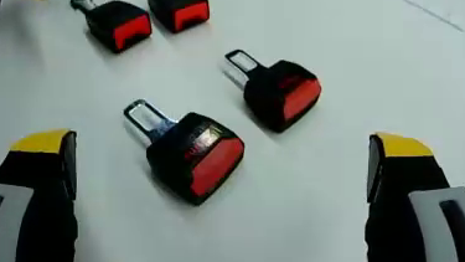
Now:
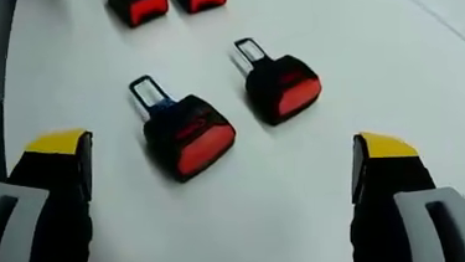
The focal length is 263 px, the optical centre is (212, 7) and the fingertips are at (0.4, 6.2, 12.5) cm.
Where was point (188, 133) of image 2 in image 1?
[196, 152]
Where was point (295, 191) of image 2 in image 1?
[314, 194]
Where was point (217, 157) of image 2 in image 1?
[229, 172]
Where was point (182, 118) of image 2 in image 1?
[186, 138]
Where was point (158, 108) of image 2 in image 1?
[157, 132]
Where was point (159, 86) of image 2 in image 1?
[155, 108]
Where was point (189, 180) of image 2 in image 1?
[204, 201]
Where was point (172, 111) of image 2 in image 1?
[174, 132]
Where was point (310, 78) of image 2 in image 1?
[309, 80]
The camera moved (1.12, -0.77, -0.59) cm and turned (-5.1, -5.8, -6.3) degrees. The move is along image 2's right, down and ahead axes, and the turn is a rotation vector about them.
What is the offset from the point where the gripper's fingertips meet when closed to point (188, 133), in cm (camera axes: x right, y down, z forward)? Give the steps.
Same point in image 1: (196, 152)
Lens distortion: large, but it mostly cancels out here
Corrected for the turn = (196, 152) rotated by (5.1, 5.8, 6.3) degrees = (209, 121)
Disparity in x = 209 − 188 = 21 px
Pixels from centre = 209 − 212 = -3 px
Depth = (focal length × move right − pixels from centre × move ahead) / disparity = (263 × 1.12 − (-3) × (-0.59)) / 21 = (294.56 − 1.77) / 21 = 292.79 / 21 = 13.9 cm
Right of the camera ≈ -1.4 cm
Down from the camera ≈ 7.2 cm
Offset = (right, down, depth) − fingertips = (-1.4, 7.2, 13.9) − (0.4, 6.2, 12.5) = (-1.8, 1.0, 1.4) cm
Between the fingers? maybe
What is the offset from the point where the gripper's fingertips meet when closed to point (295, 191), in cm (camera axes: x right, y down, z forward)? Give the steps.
Same point in image 1: (314, 194)
Lens distortion: large, but it mostly cancels out here
Corrected for the turn = (314, 194) rotated by (5.1, 5.8, 6.3) degrees = (319, 178)
Disparity in x = 319 − 295 = 24 px
Pixels from centre = 319 − 212 = 107 px
Depth = (focal length × move right − pixels from centre × move ahead) / disparity = (263 × 1.12 − 107 × (-0.59)) / 24 = (294.56 − (-63.13)) / 24 = 357.69 / 24 = 14.9 cm
Right of the camera ≈ 6.0 cm
Down from the camera ≈ 13.3 cm
Offset = (right, down, depth) − fingertips = (6.0, 13.3, 14.9) − (0.4, 6.2, 12.5) = (5.6, 7.1, 2.4) cm
Between the fingers? no
